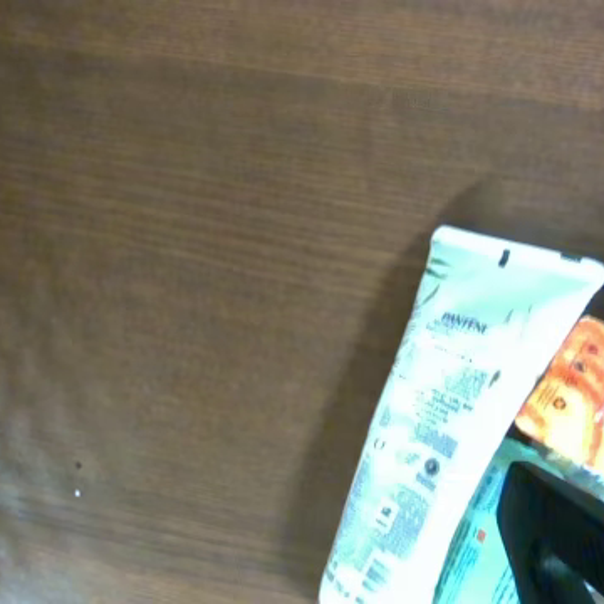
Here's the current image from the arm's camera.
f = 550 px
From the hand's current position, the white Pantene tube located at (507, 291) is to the right.
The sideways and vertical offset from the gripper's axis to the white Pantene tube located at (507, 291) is 11.6 centimeters to the right and 2.4 centimeters down.
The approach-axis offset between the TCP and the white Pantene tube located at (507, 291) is 13.9 centimeters.
